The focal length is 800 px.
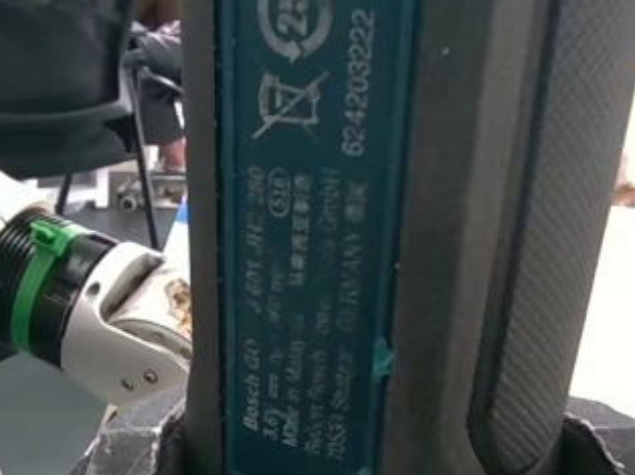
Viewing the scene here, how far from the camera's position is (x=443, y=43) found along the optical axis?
0.184ft

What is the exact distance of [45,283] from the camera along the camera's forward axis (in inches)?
11.05

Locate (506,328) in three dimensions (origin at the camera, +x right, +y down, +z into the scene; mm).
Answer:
(15, 7, 62)

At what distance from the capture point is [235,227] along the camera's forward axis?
2.49 inches

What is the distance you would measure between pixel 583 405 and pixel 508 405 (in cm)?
1.8

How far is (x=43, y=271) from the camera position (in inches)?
11.10

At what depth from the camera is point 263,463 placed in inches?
2.67

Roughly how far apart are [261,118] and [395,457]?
2.9 cm

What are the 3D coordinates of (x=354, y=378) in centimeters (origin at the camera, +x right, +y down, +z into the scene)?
(0.3, 1.1, 6.2)

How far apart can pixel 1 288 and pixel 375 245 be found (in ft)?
0.831

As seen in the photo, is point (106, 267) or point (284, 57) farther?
point (106, 267)

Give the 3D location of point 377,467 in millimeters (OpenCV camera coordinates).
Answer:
(5, 19, 63)

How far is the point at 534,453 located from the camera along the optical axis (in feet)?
0.224

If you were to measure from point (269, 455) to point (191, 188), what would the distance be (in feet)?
0.077

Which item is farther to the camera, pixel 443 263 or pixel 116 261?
pixel 116 261

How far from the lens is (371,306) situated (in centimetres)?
6.0

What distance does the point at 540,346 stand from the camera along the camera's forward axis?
6.4 centimetres

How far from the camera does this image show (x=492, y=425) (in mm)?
64

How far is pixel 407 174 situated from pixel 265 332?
0.017m

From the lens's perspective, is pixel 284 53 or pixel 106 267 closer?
pixel 284 53
